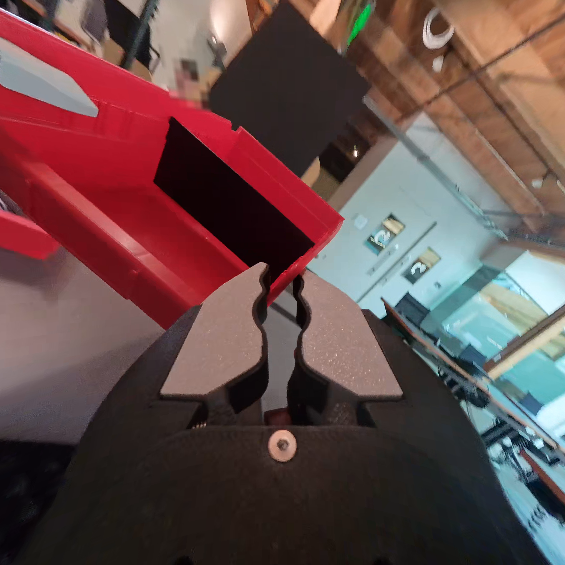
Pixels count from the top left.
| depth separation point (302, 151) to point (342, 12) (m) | 1.95 |
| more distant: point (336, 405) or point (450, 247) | point (450, 247) |
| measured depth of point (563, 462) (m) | 2.91 |
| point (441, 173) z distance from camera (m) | 4.10 |
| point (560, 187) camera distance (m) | 3.38 |
